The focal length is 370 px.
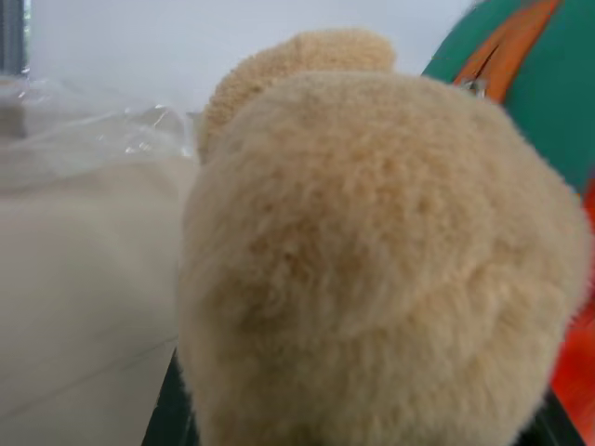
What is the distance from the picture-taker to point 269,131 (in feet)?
0.201

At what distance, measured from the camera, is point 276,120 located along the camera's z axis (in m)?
0.062

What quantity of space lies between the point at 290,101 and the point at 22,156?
32.0 cm

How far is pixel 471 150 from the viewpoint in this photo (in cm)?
6.0

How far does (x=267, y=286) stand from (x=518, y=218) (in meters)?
0.042

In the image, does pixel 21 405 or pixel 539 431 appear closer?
pixel 539 431

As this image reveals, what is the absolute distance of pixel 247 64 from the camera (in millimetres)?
76

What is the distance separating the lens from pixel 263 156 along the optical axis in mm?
60

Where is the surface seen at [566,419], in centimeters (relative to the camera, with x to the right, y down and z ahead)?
(4.8, 3.5, 6.4)

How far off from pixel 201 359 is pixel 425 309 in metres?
0.037

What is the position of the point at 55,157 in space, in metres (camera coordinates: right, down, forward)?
(-0.209, -0.057, 0.313)

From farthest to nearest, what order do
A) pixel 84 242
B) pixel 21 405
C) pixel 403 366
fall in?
pixel 84 242, pixel 21 405, pixel 403 366

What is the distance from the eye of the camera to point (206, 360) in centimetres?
6.1

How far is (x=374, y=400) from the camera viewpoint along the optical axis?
56 mm

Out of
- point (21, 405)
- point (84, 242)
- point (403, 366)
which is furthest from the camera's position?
point (84, 242)

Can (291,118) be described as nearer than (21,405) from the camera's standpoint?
Yes

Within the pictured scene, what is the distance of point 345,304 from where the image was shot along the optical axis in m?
0.056

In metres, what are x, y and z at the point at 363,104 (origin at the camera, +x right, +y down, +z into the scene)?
(0.011, -0.020, 0.061)

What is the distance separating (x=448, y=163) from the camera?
58 mm

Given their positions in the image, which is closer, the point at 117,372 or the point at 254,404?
the point at 254,404

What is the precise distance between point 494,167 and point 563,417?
4.6 centimetres

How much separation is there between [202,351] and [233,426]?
1.3cm

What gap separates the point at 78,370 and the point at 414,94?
0.218 m
